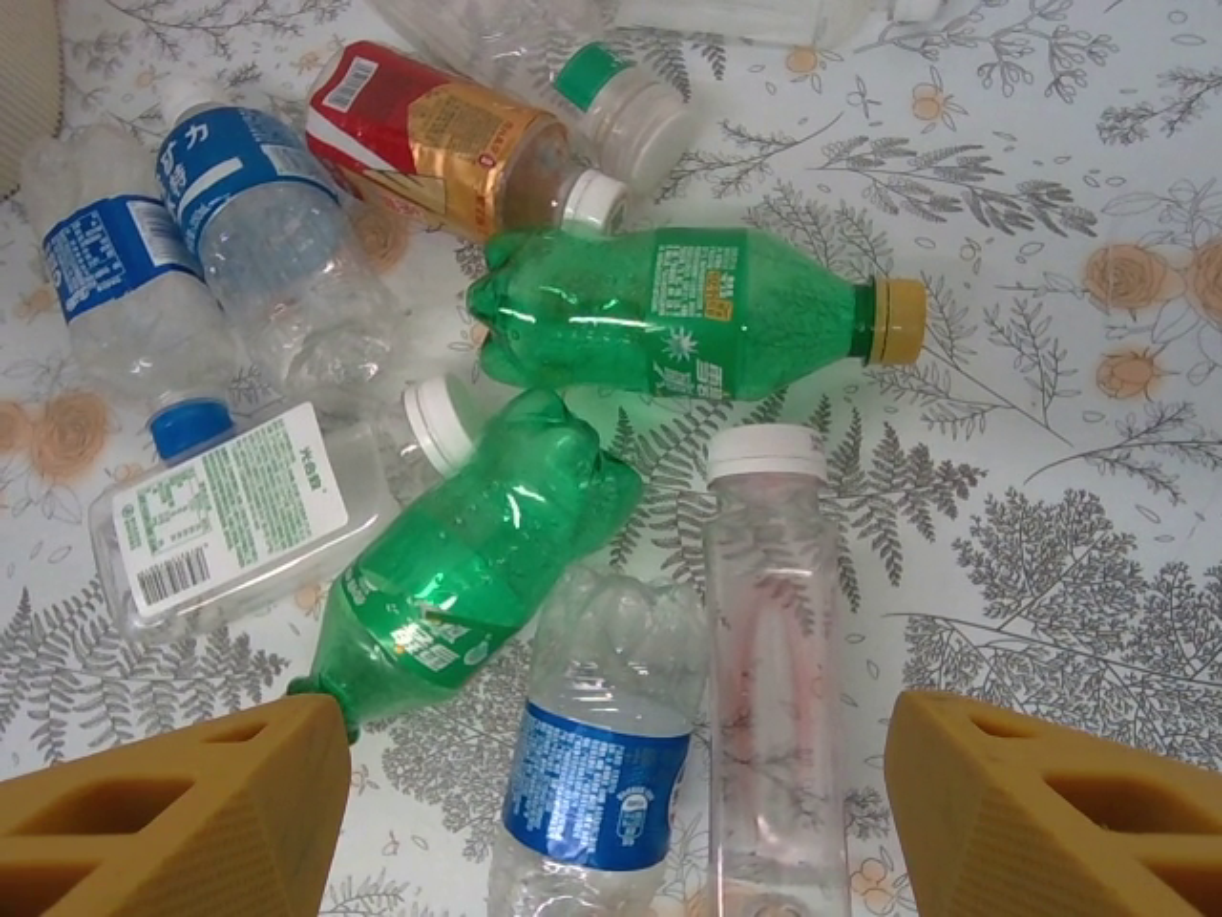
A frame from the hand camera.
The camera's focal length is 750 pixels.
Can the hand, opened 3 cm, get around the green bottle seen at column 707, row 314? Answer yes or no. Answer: No
